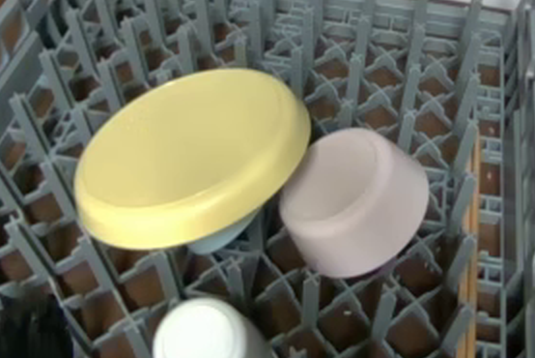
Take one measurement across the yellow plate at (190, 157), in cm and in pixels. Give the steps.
Real size ≈ 17.2 cm
Edge pixels: (79, 213), (300, 102)
Size in the image = √((300 - 79)² + (213 - 102)²) = 247 px
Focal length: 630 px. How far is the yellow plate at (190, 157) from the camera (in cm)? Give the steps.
Depth = focal length · real size / size in the image = 630 · 17.2 / 247 = 43.9 cm
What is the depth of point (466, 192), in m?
0.50
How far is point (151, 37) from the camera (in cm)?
67.4
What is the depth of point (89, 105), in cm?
60.6
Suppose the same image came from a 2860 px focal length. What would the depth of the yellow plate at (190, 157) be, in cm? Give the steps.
Depth = focal length · real size / size in the image = 2860 · 17.2 / 247 = 199.2 cm
